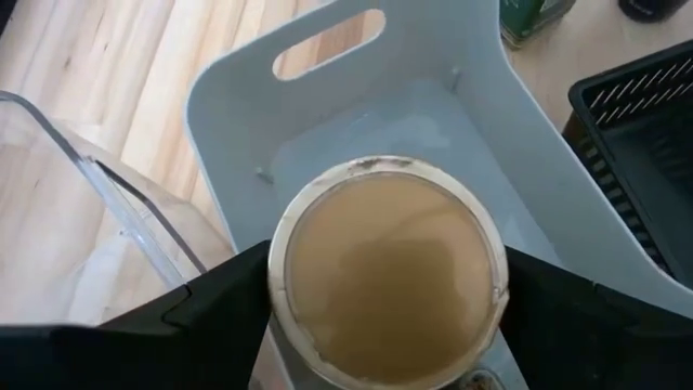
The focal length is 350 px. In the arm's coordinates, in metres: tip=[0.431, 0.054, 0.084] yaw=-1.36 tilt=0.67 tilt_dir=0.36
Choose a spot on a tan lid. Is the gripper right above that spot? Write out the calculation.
Tan lid: pixel (388, 267)
Where the gripper would land: (381, 259)
Offset right in the image ~ 0.002 m
Offset up in the image ~ -0.005 m
Image right, in the arm's axes = (cos(yaw), sin(yaw)) = (cos(-1.36), sin(-1.36)) = (0.209, -0.978)
Image up, in the arm's axes = (-sin(yaw), cos(yaw)) = (0.978, 0.209)
Move = offset right * image right + offset up * image up = 0.002 * (0.209, -0.978) + (-0.005) * (0.978, 0.209) = (-0.004, -0.003) m
New position = tip + move = (0.431, 0.054) + (-0.004, -0.003) = (0.427, 0.051) m
Length of the move = sqrt((-0.004)**2 + (-0.003)**2) = 0.005 m
Lined up (within 0.02 m)? 0.005 < 0.02, so yes
